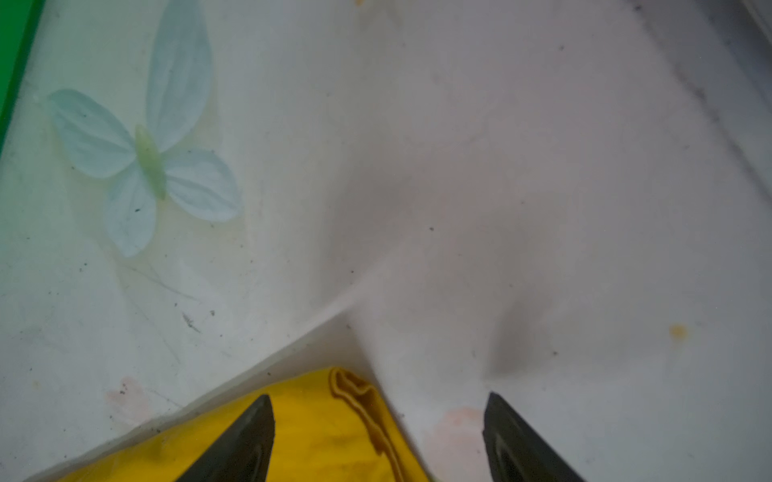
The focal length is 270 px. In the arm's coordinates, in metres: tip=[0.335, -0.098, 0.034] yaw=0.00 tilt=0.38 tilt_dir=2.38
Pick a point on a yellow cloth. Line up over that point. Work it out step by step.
Yellow cloth: pixel (339, 439)
Going straight down, the gripper lands at: (390, 370)
Offset right in the picture ≈ -0.020 m
Offset up in the picture ≈ -0.029 m
Picture right, in the arm's axes = (cos(yaw), sin(yaw)) = (cos(0.00), sin(0.00)) = (1.000, 0.000)
Picture up, in the arm's axes = (-sin(yaw), cos(yaw)) = (0.000, 1.000)
Move = offset right × picture right + offset up × picture up = -0.020 × (1.000, 0.000) + (-0.029) × (0.000, 1.000) = (-0.020, -0.029) m
Target = tip + move = (0.335, -0.098) + (-0.020, -0.029) = (0.315, -0.127) m
Length of the move = √((-0.020)² + (-0.029)²) = 0.035 m
Lined up already (within 0.02 m)? 0.035 ≥ 0.02, so no
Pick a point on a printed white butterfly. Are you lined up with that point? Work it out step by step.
Printed white butterfly: pixel (191, 174)
Going straight down, the gripper lands at: (390, 370)
Offset right in the picture ≈ -0.092 m
Offset up in the picture ≈ 0.077 m
Picture right, in the arm's axes = (cos(yaw), sin(yaw)) = (cos(0.00), sin(0.00)) = (1.000, 0.000)
Picture up, in the arm's axes = (-sin(yaw), cos(yaw)) = (0.000, 1.000)
Move = offset right × picture right + offset up × picture up = -0.092 × (1.000, 0.000) + 0.077 × (0.000, 1.000) = (-0.092, 0.077) m
Target = tip + move = (0.335, -0.098) + (-0.092, 0.077) = (0.243, -0.021) m
Length of the move = √((-0.092)² + 0.077²) = 0.120 m
Lined up (within 0.02 m)? 0.120 ≥ 0.02, so no
